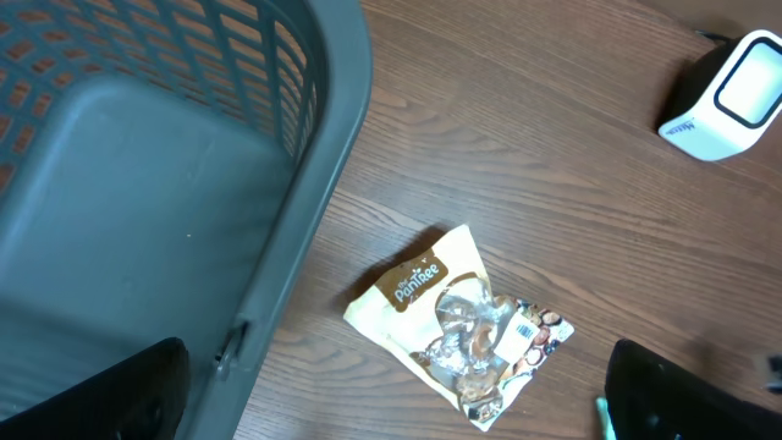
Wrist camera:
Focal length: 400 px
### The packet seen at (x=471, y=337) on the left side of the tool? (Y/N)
N

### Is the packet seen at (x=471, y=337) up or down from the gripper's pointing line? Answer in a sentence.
To aim directly at the packet seen at (x=471, y=337), the end effector must shift, in its own frame, down.

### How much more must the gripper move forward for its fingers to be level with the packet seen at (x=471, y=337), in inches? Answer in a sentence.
The approach-axis offset between the TCP and the packet seen at (x=471, y=337) is 9.8 in.

